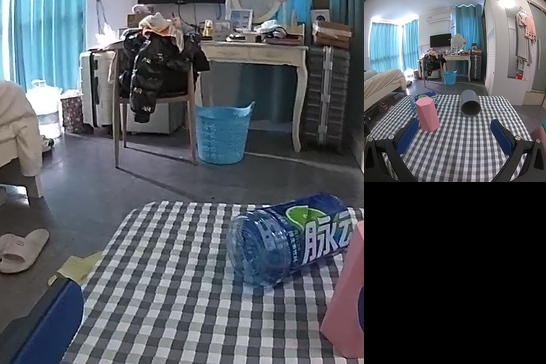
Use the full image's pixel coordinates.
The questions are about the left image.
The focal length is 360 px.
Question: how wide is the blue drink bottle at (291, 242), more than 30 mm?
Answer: yes

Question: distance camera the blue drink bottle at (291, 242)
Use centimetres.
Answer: Estimated at 29.0 cm.

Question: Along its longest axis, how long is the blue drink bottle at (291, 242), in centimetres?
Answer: About 12.5 cm.

